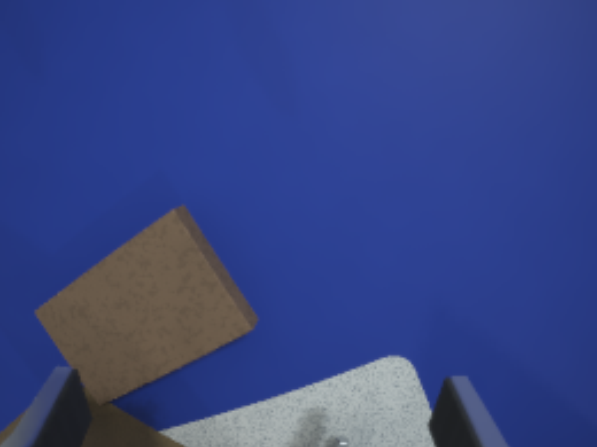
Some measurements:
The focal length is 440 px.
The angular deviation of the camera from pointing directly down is 12 degrees.
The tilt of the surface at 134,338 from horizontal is 0 degrees.
